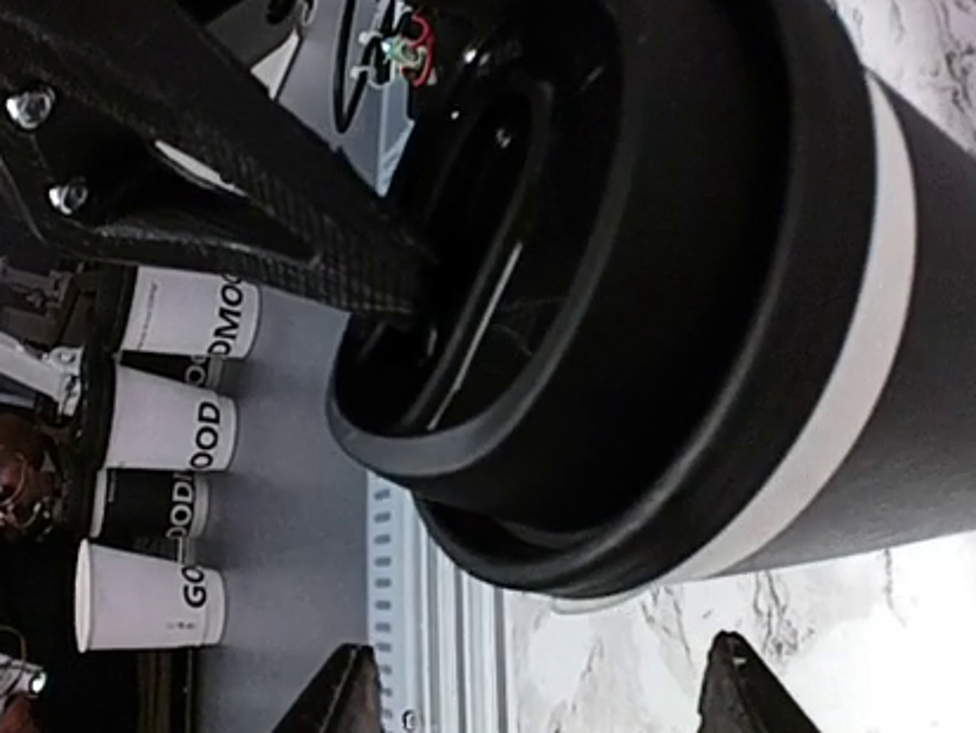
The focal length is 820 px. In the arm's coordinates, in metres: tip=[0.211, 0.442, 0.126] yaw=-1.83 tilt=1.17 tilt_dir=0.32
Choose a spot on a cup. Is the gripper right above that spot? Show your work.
Cup: at (835, 346)
Where the gripper would land: (935, 621)
Offset right in the image ~ 0.046 m, after correcting for the viewing angle (in raw pixels, the point is left of the landing spot)
Offset up in the image ~ 0.032 m
Image right, in the arm's axes = (cos(yaw), sin(yaw)) = (cos(-1.83), sin(-1.83)) = (-0.256, -0.967)
Image up, in the arm's axes = (-sin(yaw), cos(yaw)) = (0.967, -0.256)
Move = offset right * image right + offset up * image up = 0.046 * (-0.256, -0.967) + 0.032 * (0.967, -0.256) = (0.019, -0.053) m
Goal = tip + move = (0.211, 0.442) + (0.019, -0.053) = (0.230, 0.389) m
Length of the move = sqrt(0.019**2 + (-0.053)**2) = 0.056 m
Lined up (within 0.02 m)? 0.056 >= 0.02, so no
